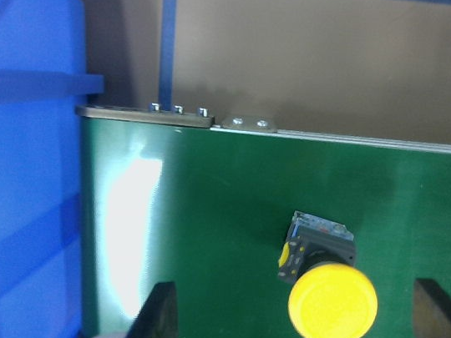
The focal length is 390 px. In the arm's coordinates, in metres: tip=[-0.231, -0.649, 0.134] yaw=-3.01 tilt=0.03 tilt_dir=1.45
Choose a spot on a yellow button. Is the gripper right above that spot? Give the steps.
Yellow button: pixel (331, 300)
Where the gripper would land: (283, 231)
Error right in the image ≈ 0.019 m
Error up in the image ≈ -0.012 m
Image right, in the arm's axes = (cos(yaw), sin(yaw)) = (cos(-3.01), sin(-3.01)) = (-0.991, -0.131)
Image up, in the arm's axes = (-sin(yaw), cos(yaw)) = (0.131, -0.991)
Move = error right · image right + error up · image up = 0.019 · (-0.991, -0.131) + (-0.012) · (0.131, -0.991) = (-0.020, 0.009) m
Goal = tip + move = (-0.231, -0.649) + (-0.020, 0.009) = (-0.251, -0.640) m
Distance to move = √((-0.020)² + 0.009²) = 0.022 m
Lined up (within 0.02 m)? 0.022 ≥ 0.02, so no
